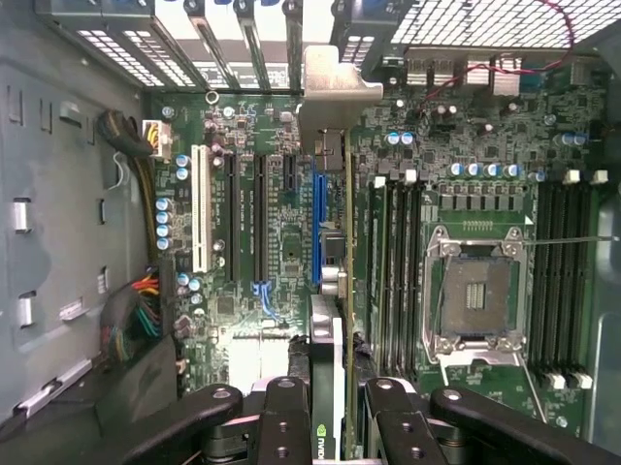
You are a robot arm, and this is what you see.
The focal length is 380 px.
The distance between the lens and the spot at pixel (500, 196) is 27.0 cm.
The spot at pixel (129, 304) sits 21.7 cm from the camera.
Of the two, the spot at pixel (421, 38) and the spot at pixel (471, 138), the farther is the spot at pixel (471, 138).
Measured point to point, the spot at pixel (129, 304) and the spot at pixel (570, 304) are 30.5 cm apart.
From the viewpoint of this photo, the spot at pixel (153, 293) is 24.6 cm away.
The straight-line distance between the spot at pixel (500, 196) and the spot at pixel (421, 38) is 12.2 cm.
